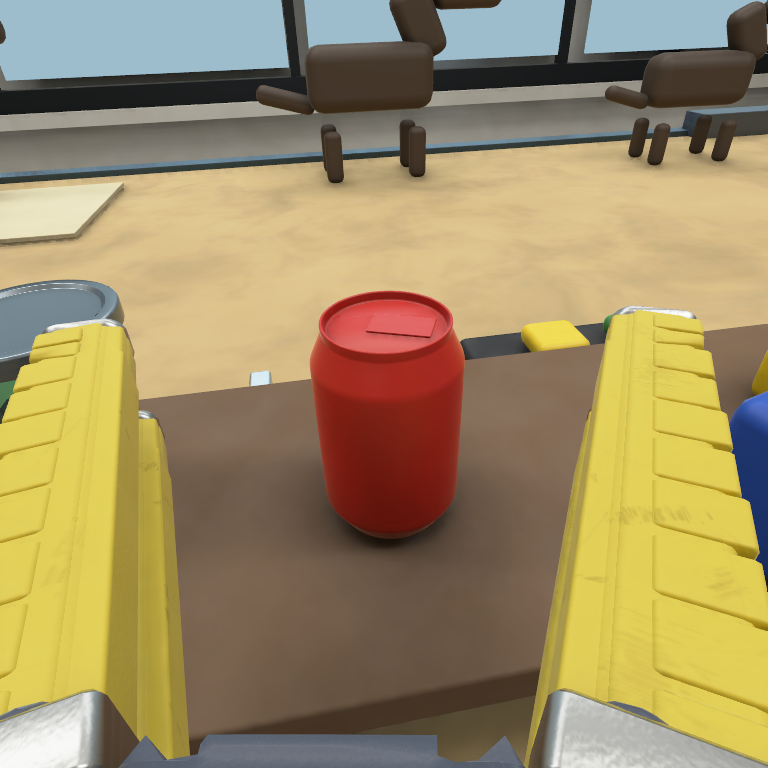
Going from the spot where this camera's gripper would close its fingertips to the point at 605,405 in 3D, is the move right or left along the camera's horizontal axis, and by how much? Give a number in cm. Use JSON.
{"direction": "right", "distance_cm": 4.6}

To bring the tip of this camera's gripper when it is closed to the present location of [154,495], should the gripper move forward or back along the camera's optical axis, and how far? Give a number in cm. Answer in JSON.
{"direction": "back", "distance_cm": 2.2}

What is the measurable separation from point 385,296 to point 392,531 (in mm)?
97

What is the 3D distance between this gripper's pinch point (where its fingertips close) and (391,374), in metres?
0.030

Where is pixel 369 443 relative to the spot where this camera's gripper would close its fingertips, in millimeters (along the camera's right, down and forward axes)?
(-1, 23, 43)

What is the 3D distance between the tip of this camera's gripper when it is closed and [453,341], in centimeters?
5.5

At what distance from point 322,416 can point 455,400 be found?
0.166 ft

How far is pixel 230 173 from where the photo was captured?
123.5cm

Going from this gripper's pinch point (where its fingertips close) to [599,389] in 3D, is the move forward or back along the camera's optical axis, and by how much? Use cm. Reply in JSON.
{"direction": "back", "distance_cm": 4.3}

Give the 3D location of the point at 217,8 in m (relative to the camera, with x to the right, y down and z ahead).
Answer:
(-0.789, -1.780, 2.475)

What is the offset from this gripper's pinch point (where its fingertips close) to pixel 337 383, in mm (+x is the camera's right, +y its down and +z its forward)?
(-12, 1, 35)

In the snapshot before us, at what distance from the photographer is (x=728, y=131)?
1139mm

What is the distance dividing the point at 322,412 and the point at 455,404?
0.050m

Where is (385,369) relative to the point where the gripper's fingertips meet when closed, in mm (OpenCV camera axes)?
(5, -4, 29)

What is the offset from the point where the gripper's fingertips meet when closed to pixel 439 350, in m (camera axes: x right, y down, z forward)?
(0.024, -0.010, 0.035)

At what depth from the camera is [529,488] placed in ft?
0.823

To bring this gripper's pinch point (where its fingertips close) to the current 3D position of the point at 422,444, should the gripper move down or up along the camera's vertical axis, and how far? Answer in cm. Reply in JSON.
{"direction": "down", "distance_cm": 2.3}

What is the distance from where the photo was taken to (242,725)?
0.170 m

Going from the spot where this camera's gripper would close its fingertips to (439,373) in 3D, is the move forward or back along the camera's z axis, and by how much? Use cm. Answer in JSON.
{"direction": "forward", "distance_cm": 3.5}

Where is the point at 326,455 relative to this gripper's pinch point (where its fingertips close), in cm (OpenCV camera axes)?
(-1.9, 3.0, 6.4)
